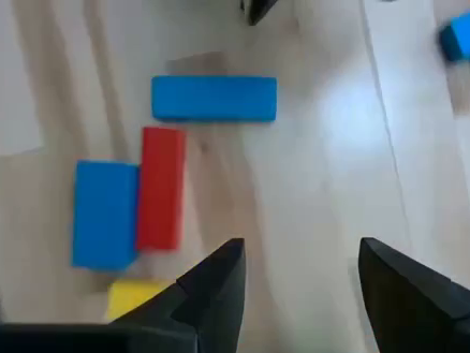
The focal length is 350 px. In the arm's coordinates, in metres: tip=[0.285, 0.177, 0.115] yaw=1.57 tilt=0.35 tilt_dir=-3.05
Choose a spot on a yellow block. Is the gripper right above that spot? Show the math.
Yellow block: at (131, 293)
Where the gripper would land: (290, 222)
Gap right in the picture ≈ -0.096 m
Gap up in the picture ≈ -0.042 m
Picture right, in the arm's axes = (cos(yaw), sin(yaw)) = (cos(1.57), sin(1.57)) = (0.001, 1.000)
Picture up, in the arm's axes = (-sin(yaw), cos(yaw)) = (-1.000, 0.001)
Move = gap right * picture right + gap up * picture up = -0.096 * (0.001, 1.000) + (-0.042) * (-1.000, 0.001) = (0.042, -0.096) m
New position = tip + move = (0.285, 0.177) + (0.042, -0.096) = (0.327, 0.081) m
Distance to move = sqrt(0.042^2 + (-0.096)^2) = 0.105 m
Lined up (within 0.02 m)? 0.105 >= 0.02, so no
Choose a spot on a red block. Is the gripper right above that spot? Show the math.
Red block: at (160, 193)
Where the gripper would land: (290, 222)
Gap right in the picture ≈ -0.077 m
Gap up in the picture ≈ 0.018 m
Picture right, in the arm's axes = (cos(yaw), sin(yaw)) = (cos(1.57), sin(1.57)) = (0.001, 1.000)
Picture up, in the arm's axes = (-sin(yaw), cos(yaw)) = (-1.000, 0.001)
Move = gap right * picture right + gap up * picture up = -0.077 * (0.001, 1.000) + 0.018 * (-1.000, 0.001) = (-0.018, -0.077) m
New position = tip + move = (0.285, 0.177) + (-0.018, -0.077) = (0.267, 0.100) m
Distance to move = sqrt((-0.018)^2 + (-0.077)^2) = 0.079 m
Lined up (within 0.02 m)? 0.079 >= 0.02, so no
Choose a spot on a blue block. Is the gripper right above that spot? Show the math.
Blue block: at (191, 98)
Where the gripper would land: (290, 222)
Gap right in the picture ≈ -0.059 m
Gap up in the picture ≈ 0.074 m
Picture right, in the arm's axes = (cos(yaw), sin(yaw)) = (cos(1.57), sin(1.57)) = (0.001, 1.000)
Picture up, in the arm's axes = (-sin(yaw), cos(yaw)) = (-1.000, 0.001)
Move = gap right * picture right + gap up * picture up = -0.059 * (0.001, 1.000) + 0.074 * (-1.000, 0.001) = (-0.074, -0.059) m
New position = tip + move = (0.285, 0.177) + (-0.074, -0.059) = (0.211, 0.118) m
Distance to move = sqrt((-0.074)^2 + (-0.059)^2) = 0.095 m
Lined up (within 0.02 m)? 0.095 >= 0.02, so no
